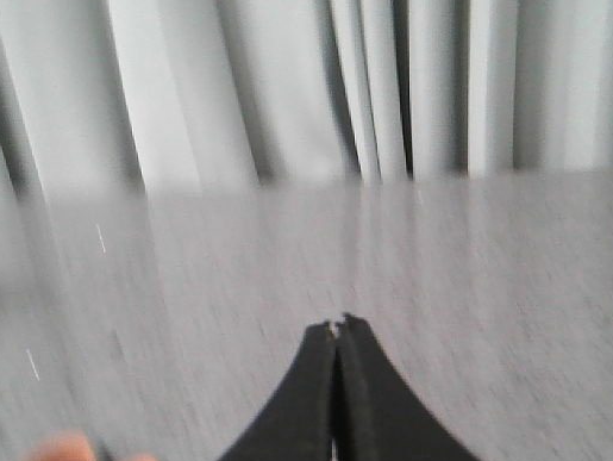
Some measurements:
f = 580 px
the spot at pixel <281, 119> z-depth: 25 in
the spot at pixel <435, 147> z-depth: 24 in
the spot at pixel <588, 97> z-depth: 23 in
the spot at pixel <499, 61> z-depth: 22 in
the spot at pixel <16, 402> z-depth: 12 in
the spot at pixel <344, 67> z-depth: 23 in
